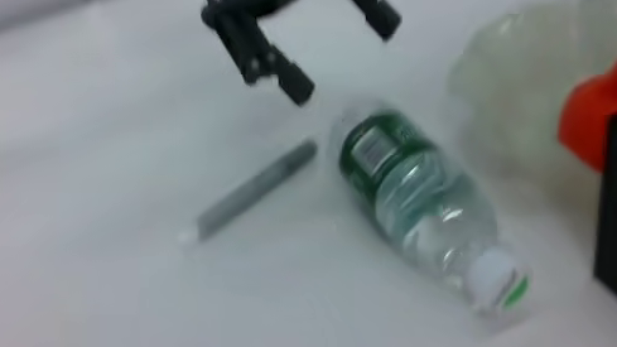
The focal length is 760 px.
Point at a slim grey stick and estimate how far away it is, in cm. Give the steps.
Pixel: (244, 198)
Edge pixels: (186, 241), (315, 144)
Apparent size = sqrt((315 - 186)^2 + (241 - 144)^2) = 161 px
True size ≈ 12.0 cm
Distance = focal length * true size / apparent size = 760 * 12.0 / 161 = 56.6 cm
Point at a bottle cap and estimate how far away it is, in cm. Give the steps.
Pixel: (496, 282)
Edge pixels: (474, 262), (516, 304)
Apparent size = sqrt((516 - 474)^2 + (304 - 262)^2) = 59 px
True size ≈ 3.0 cm
Distance = focal length * true size / apparent size = 760 * 3.0 / 59 = 38.6 cm
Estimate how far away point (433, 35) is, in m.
0.696
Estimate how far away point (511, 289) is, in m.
0.403
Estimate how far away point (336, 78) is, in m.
0.661
